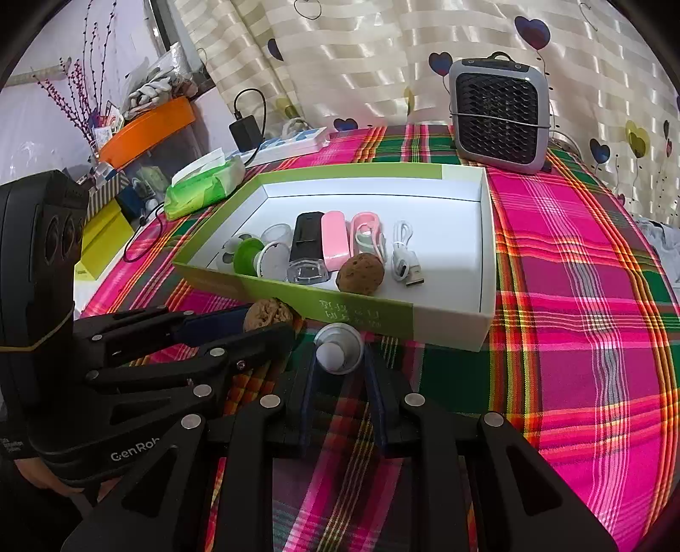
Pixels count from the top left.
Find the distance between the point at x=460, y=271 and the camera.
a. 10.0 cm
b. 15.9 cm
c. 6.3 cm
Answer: b.
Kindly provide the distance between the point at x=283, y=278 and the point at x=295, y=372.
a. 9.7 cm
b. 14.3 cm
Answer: a.
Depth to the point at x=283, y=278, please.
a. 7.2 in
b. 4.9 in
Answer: a.
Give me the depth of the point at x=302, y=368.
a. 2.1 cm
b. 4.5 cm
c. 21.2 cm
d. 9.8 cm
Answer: d.
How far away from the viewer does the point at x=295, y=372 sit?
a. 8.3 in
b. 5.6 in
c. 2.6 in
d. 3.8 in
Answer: d.
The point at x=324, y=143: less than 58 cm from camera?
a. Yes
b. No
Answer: a.
